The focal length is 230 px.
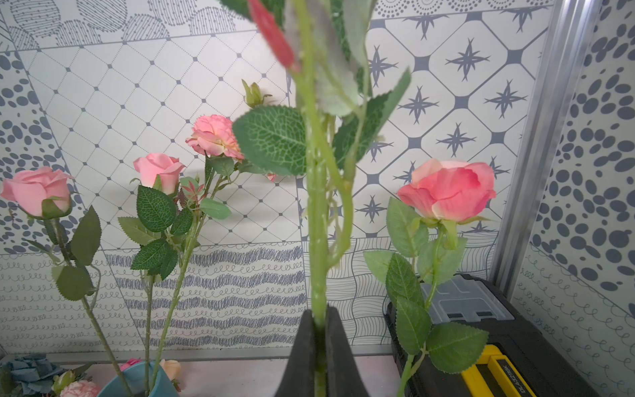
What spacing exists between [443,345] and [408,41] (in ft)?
1.182

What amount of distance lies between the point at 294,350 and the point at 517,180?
48.3 centimetres

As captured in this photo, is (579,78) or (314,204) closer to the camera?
(314,204)

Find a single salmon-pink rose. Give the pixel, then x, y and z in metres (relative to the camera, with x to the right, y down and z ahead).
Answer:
(447, 192), at (0.113, -0.005, 0.196)

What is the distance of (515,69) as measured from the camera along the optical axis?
340 millimetres

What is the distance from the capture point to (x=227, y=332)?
54.0 centimetres

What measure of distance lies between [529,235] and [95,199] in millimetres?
806

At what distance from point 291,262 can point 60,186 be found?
35.3 centimetres

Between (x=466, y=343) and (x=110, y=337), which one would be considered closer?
(x=466, y=343)

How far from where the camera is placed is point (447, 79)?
34.7 cm

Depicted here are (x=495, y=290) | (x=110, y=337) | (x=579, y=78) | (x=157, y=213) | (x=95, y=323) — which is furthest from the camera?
(x=110, y=337)

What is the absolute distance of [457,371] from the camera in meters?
0.177

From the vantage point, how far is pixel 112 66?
343 mm

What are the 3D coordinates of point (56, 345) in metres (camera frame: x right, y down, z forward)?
(-0.656, 0.345, 0.566)

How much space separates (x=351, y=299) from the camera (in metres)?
0.500

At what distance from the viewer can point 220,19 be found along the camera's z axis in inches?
12.59

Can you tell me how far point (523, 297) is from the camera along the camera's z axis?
429 mm

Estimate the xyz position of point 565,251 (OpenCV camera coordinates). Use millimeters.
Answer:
(379, 75, 347)
